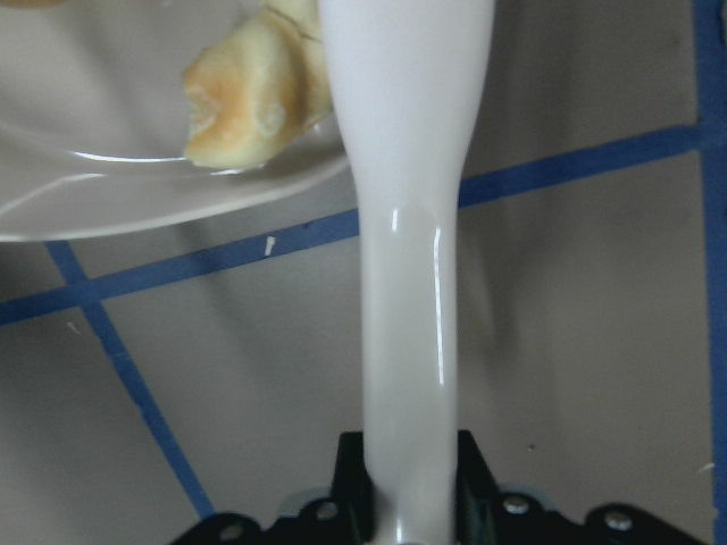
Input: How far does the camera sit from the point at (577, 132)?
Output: 17.3 centimetres
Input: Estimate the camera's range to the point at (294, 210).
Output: 19.2 centimetres
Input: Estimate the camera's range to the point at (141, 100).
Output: 17.5 centimetres
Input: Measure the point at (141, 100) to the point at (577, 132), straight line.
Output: 14.5 centimetres
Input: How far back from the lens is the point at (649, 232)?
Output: 18.5 centimetres
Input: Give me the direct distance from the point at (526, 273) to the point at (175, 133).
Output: 13.4 centimetres
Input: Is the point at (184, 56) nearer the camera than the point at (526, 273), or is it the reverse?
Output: the point at (184, 56)
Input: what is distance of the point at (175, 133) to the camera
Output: 17.8 centimetres
